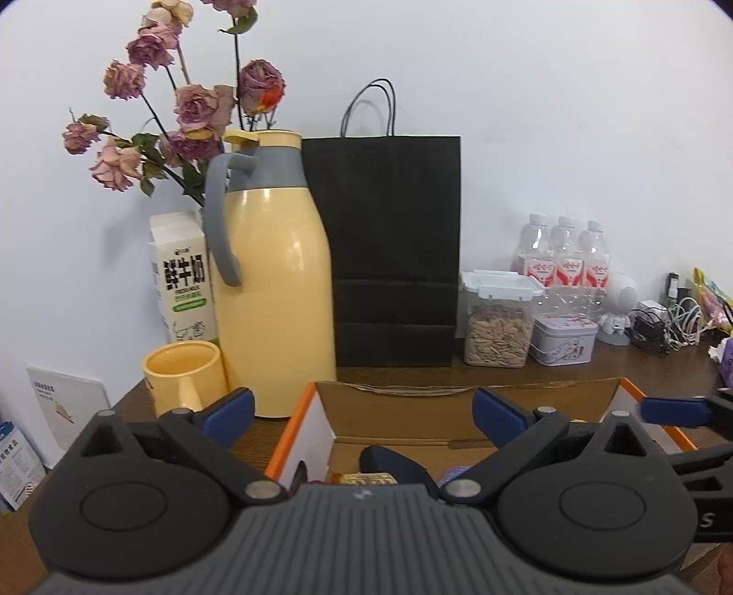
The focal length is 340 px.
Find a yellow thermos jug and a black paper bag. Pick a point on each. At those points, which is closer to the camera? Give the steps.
Yellow thermos jug: at (275, 284), depth ≈ 33.0 cm
Black paper bag: at (390, 247), depth ≈ 46.0 cm
Depths: 33.0 < 46.0
Closer: yellow thermos jug
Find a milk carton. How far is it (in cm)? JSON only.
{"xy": [183, 275], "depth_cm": 41.4}
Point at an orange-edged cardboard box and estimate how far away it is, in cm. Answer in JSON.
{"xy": [298, 426], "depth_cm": 25.1}
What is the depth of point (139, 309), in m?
0.62
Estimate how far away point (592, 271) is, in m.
0.51
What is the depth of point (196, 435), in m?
0.08
